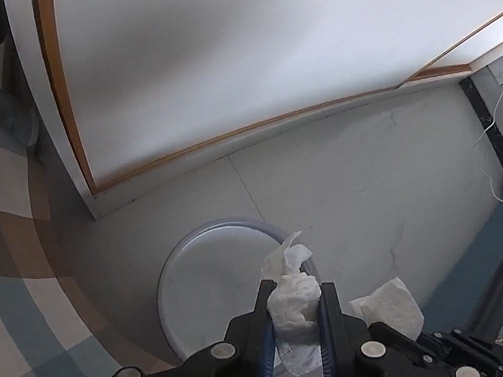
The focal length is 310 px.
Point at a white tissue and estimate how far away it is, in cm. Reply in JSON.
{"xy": [294, 299], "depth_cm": 9.8}
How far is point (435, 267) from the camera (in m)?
0.831
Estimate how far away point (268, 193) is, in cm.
64.0
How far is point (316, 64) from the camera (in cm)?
39.0
